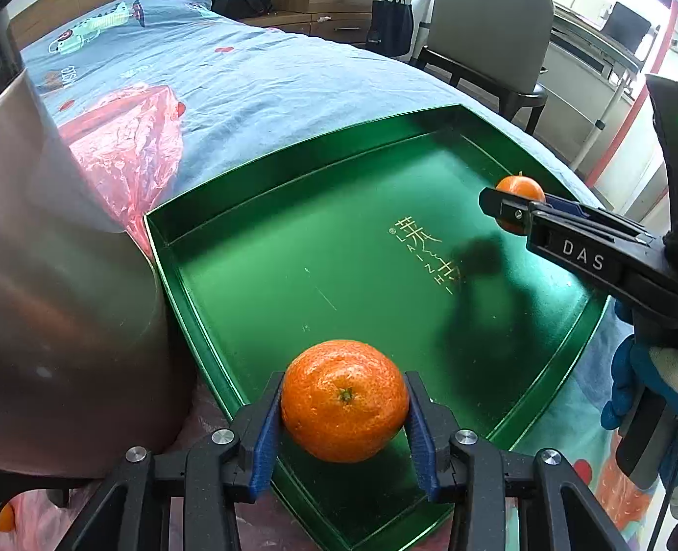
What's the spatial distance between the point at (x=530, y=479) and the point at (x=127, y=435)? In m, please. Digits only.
0.151
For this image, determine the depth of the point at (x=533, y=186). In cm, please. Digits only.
16.1
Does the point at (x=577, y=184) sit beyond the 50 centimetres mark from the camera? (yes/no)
No
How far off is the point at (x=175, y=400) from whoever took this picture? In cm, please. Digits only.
12.3
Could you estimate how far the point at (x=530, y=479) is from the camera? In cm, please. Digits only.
5.5
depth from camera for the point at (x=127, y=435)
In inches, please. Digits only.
3.6
